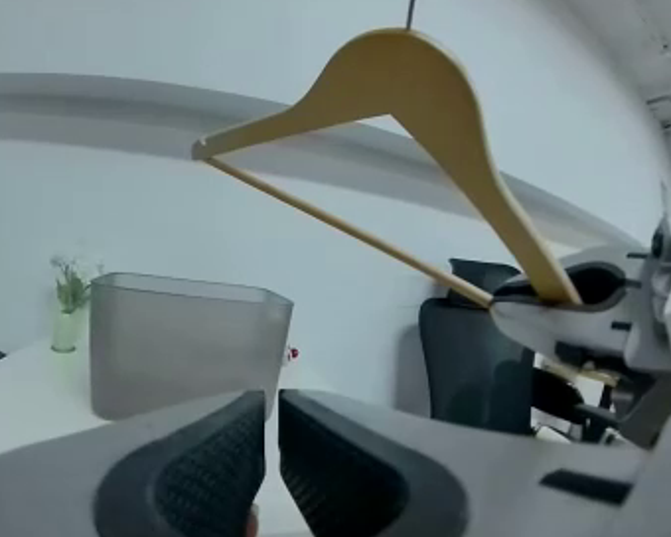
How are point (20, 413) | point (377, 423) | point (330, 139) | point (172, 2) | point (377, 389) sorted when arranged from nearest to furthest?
point (377, 423) → point (20, 413) → point (172, 2) → point (330, 139) → point (377, 389)

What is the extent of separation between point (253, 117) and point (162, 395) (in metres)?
0.765

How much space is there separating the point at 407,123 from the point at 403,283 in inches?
37.59

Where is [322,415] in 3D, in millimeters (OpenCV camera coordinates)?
(-3, 45, 89)

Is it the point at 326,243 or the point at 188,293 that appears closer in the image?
the point at 188,293

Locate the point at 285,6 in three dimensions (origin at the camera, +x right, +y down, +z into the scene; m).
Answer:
(-0.112, -0.781, 0.691)

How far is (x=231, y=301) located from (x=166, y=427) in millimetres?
400

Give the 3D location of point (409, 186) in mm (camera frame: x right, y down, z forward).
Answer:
(274, -292, 1071)

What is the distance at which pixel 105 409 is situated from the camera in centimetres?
37.4

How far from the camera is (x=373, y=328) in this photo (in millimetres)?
1036

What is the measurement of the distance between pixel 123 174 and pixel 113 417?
25.80 inches

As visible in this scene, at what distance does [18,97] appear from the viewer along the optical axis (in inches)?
19.75

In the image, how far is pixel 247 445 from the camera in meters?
0.090

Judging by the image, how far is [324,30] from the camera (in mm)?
745

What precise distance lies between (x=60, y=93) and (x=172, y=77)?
0.399 metres

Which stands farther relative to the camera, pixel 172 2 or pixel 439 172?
pixel 439 172

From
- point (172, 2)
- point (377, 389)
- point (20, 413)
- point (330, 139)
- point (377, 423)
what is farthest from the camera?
point (377, 389)

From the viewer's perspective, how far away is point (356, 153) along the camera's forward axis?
977mm

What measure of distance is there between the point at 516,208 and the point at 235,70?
0.777m

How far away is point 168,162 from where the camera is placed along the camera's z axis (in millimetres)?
733

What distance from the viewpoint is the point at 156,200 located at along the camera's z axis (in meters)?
0.728

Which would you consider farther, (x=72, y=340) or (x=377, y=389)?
(x=377, y=389)

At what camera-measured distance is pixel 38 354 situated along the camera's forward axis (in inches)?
19.06
